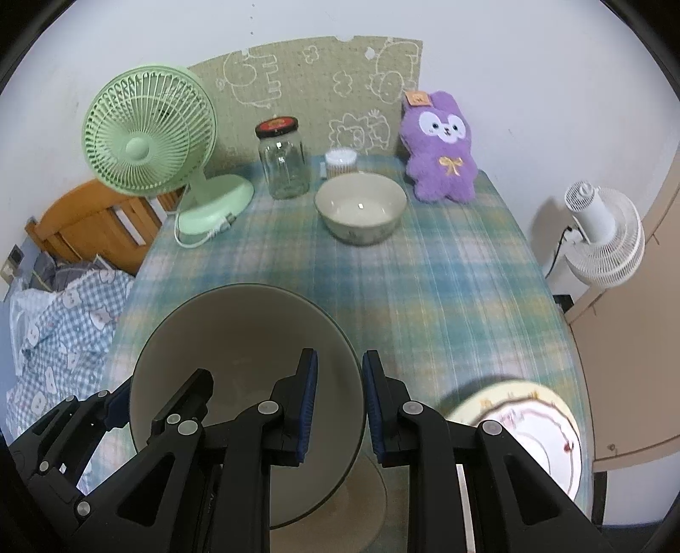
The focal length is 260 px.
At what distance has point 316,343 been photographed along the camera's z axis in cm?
12.9

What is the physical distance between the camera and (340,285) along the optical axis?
1.132ft

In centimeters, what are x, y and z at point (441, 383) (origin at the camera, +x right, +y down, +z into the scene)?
(11.6, 10.3, 26.4)

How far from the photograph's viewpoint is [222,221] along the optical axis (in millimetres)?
411

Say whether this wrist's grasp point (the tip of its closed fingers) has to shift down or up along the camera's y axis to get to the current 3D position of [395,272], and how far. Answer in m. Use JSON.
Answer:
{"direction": "up", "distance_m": 0.062}

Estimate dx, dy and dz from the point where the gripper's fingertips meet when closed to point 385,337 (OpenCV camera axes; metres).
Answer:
(0.055, 0.017, 0.172)

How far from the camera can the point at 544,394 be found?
0.655 ft

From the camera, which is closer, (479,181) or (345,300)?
(345,300)

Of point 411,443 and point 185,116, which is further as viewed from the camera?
point 185,116

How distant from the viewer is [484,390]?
0.215 metres

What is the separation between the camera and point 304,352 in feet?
0.370

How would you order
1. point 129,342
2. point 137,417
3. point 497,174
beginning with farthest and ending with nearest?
point 497,174 → point 129,342 → point 137,417

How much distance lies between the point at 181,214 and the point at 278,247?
0.238 m

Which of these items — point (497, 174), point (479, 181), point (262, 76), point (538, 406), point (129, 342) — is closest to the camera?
point (538, 406)

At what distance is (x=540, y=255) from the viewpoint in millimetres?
765

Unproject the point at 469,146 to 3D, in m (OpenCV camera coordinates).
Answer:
(0.239, -0.265, 0.381)

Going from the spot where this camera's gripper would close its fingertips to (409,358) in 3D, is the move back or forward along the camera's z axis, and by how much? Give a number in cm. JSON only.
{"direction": "forward", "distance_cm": 15.5}

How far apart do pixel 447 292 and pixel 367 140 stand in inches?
14.49

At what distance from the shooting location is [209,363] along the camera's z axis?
0.470 feet

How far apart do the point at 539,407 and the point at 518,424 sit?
0.090ft

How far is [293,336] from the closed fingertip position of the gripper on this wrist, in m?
0.028

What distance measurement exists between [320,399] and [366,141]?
20.58 inches

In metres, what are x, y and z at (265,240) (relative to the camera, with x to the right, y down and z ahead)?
(-0.115, -0.081, 0.401)

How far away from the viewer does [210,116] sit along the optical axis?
0.259 m

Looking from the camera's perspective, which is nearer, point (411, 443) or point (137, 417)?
point (411, 443)

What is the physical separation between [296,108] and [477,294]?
0.468 m

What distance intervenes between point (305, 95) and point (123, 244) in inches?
29.80
